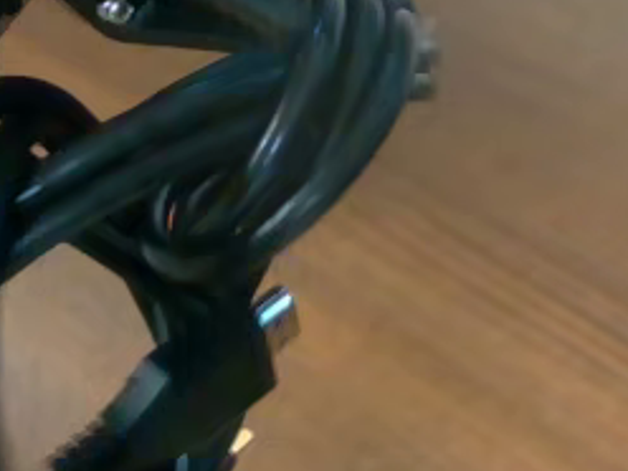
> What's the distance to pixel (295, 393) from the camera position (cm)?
approximately 45.4 cm
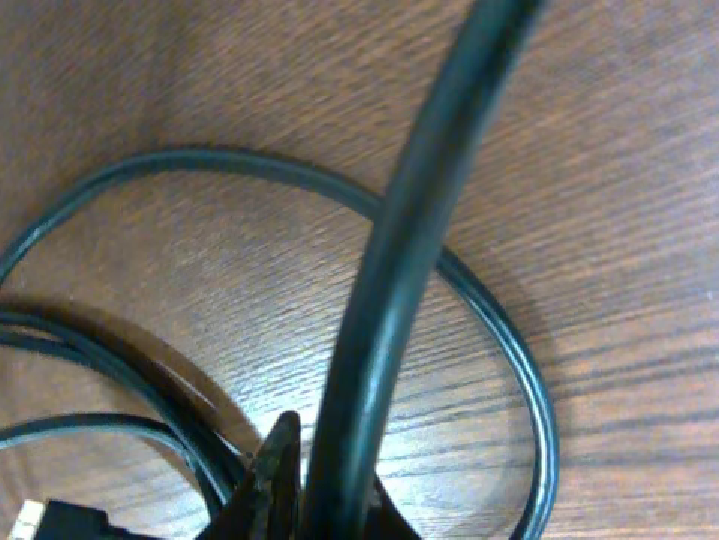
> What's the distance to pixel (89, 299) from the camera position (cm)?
approximately 14.7 cm
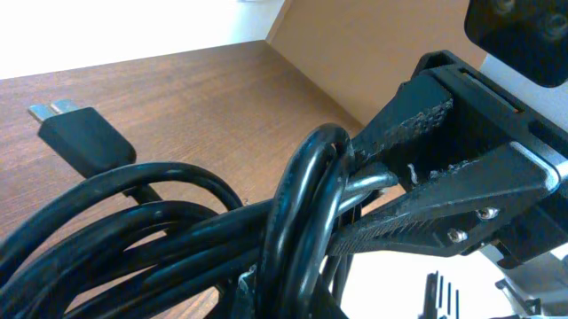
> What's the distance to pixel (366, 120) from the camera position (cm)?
approximately 90.8 cm
